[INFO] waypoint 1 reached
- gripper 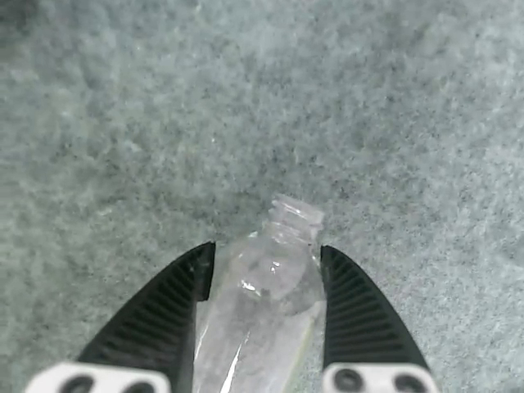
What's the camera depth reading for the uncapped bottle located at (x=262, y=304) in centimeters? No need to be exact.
About 14cm.
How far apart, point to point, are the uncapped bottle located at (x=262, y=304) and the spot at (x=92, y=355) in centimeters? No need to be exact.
About 7cm.
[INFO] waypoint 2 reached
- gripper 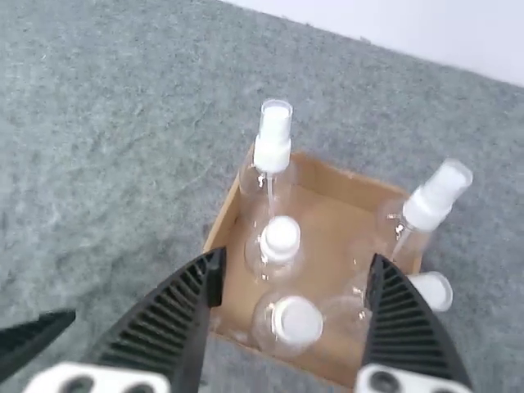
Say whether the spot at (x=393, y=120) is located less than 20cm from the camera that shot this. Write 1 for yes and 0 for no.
0
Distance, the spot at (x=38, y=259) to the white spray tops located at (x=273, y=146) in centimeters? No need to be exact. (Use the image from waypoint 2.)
About 26cm.
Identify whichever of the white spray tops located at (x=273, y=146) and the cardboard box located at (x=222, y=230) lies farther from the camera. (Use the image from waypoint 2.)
The cardboard box.
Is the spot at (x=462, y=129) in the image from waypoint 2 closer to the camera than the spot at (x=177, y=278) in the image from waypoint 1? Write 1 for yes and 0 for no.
0
